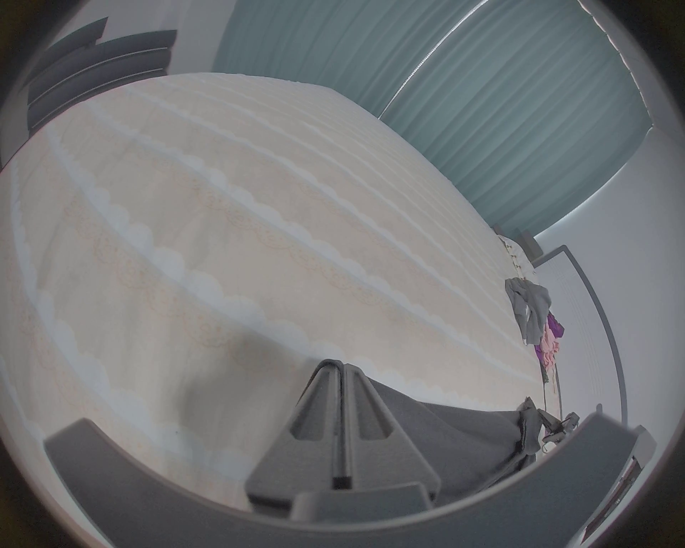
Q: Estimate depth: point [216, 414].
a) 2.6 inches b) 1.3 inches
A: a
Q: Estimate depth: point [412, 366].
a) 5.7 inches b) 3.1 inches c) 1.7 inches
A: a
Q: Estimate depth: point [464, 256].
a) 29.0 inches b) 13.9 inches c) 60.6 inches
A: b
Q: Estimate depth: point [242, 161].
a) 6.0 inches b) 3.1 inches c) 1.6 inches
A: a
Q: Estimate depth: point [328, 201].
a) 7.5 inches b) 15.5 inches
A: a
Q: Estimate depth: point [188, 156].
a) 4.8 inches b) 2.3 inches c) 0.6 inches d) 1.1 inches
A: a
